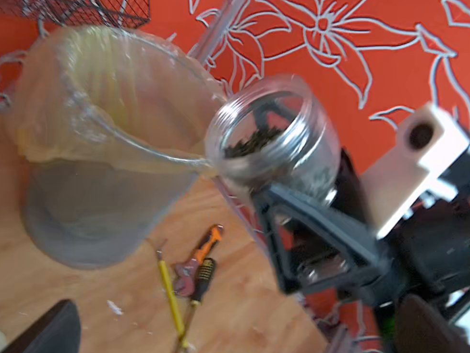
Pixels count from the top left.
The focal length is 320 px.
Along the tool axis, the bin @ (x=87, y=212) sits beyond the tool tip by 31.6 cm.
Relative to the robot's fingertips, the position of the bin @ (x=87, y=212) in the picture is higher.
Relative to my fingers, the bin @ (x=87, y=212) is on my left.
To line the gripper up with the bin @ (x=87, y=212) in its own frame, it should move 21.9 cm to the left and 22.9 cm down.
